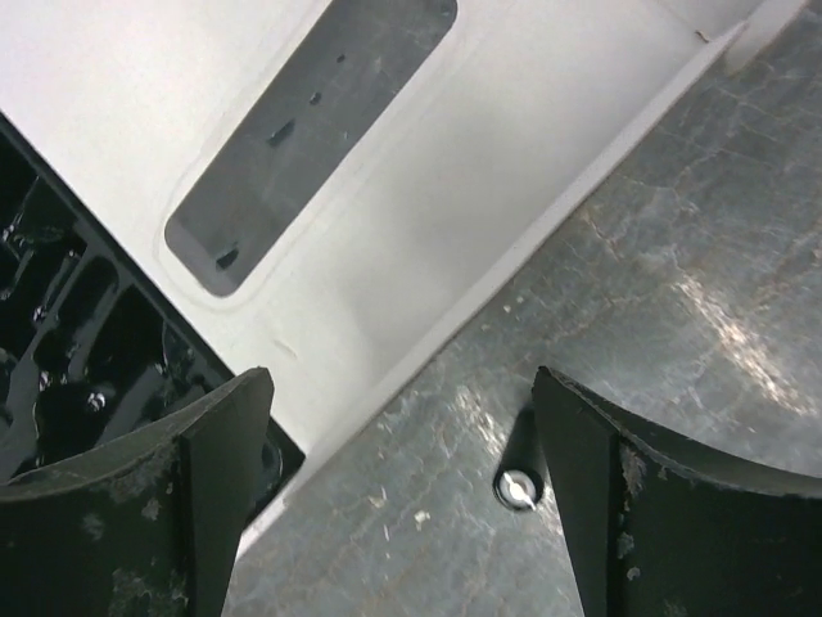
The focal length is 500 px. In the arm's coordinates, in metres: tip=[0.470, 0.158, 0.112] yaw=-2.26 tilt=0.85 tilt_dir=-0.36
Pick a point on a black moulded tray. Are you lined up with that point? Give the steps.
Black moulded tray: at (100, 359)
Going straight down, the gripper lands at: (475, 337)
Offset right in the image ≈ -0.180 m
Offset up in the image ≈ -0.010 m
Image right, in the arm's axes = (cos(yaw), sin(yaw)) = (cos(-2.26), sin(-2.26)) = (-0.636, -0.772)
Image up, in the arm's axes = (-sin(yaw), cos(yaw)) = (0.772, -0.636)
Move = offset right × image right + offset up × image up = -0.180 × (-0.636, -0.772) + (-0.010) × (0.772, -0.636) = (0.107, 0.145) m
New position = tip + move = (0.470, 0.158) + (0.107, 0.145) = (0.577, 0.303) m
Distance to move = √(0.107² + 0.145²) = 0.180 m
Lined up (within 0.02 m)? 0.180 ≥ 0.02, so no
